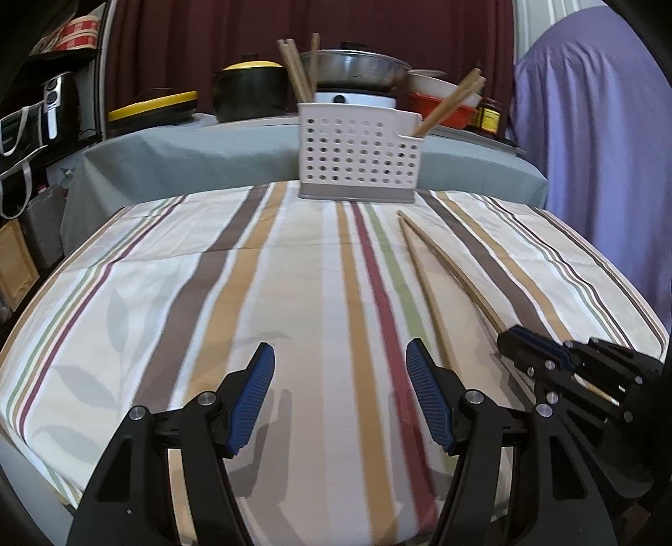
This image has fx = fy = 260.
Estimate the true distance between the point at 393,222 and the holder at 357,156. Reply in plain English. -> That's roughly 11.2 centimeters.
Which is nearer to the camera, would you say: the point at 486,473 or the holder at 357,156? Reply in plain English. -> The point at 486,473, I think.
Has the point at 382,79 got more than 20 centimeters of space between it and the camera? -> Yes
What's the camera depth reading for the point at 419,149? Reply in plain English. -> Around 33.4 centimeters.
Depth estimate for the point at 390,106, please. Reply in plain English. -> 52.0 centimeters, roughly.
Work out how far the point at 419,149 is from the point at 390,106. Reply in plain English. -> My estimate is 30.0 centimeters.
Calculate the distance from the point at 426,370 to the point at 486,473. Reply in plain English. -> About 5.2 centimeters.
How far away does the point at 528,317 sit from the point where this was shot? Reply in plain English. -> 18.7 centimeters or so.
